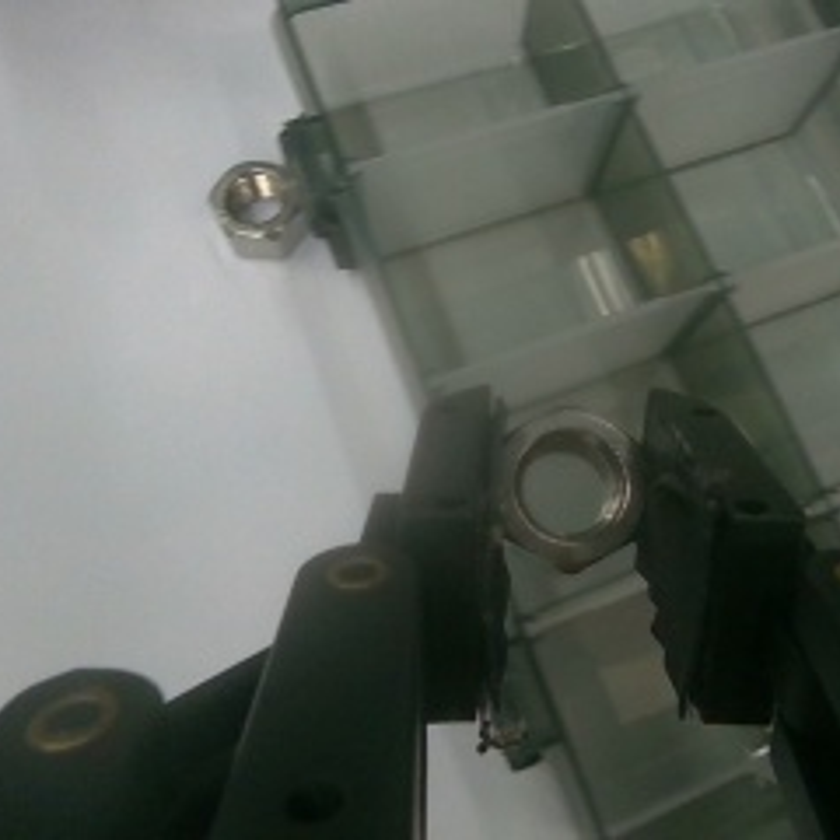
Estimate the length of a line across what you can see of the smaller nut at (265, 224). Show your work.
Real size ≈ 2.4 cm
Edge pixels: (243, 167), (279, 258)
Apparent size = √((279 - 243)² + (258 - 167)²) = 98 px
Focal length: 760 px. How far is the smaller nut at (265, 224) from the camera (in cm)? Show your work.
Depth = focal length × real size / apparent size = 760 × 2.4 / 98 = 18.6 cm
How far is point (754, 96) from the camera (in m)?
0.186
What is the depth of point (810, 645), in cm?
6.7
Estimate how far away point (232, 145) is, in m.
0.201
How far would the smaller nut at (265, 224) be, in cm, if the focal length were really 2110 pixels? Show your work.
Depth = focal length × real size / apparent size = 2110 × 2.4 / 98 = 51.7 cm
